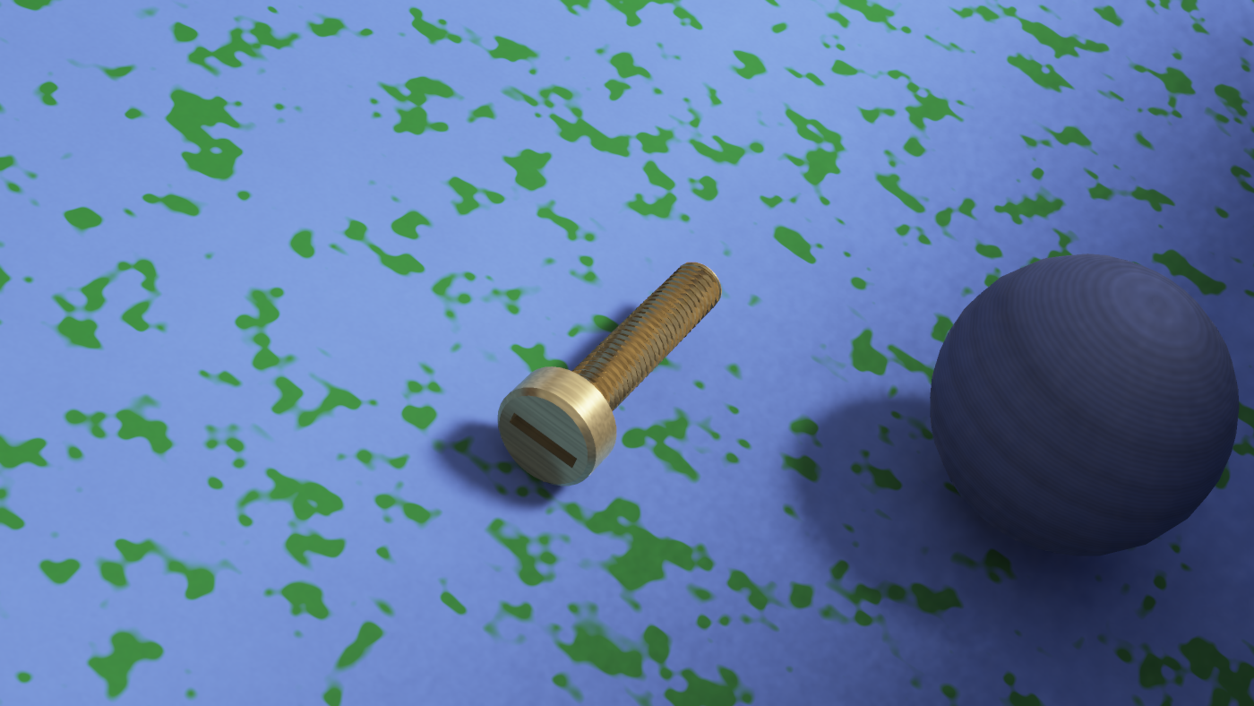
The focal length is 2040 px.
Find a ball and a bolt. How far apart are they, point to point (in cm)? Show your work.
Ball: pixel (1084, 405), depth ≈ 27.0 cm
Bolt: pixel (580, 402), depth ≈ 26.5 cm
Offset across the image ≈ 6.6 cm
Depth offset = 27.0 - 26.5 = 0.5 cm
Straight-line distance = √(offset across the image² + depth offset²) = √(6.6² + 0.5²) = 6.6 cm
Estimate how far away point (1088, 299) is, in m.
0.275
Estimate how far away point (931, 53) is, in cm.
38.0
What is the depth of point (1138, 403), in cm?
26.9
